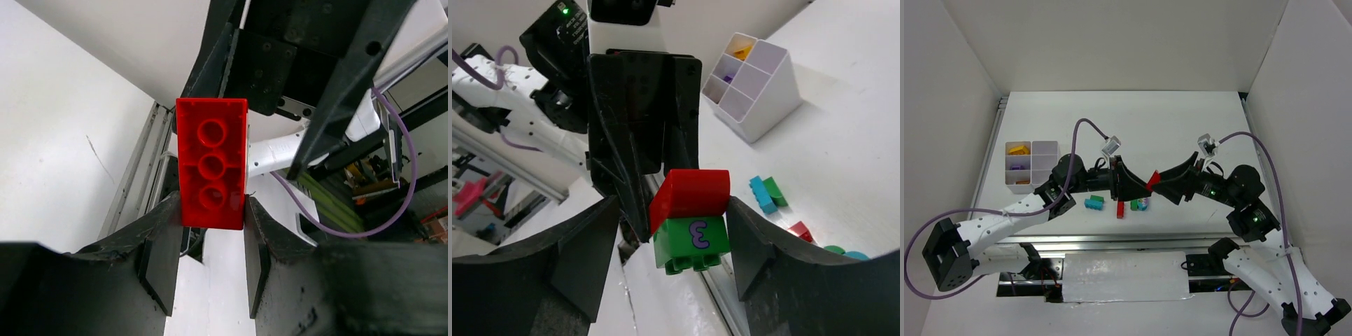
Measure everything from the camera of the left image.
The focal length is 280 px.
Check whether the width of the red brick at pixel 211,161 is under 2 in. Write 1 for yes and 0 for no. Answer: 1
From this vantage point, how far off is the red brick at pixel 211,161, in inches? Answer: It's roughly 5.2 in from the lens.
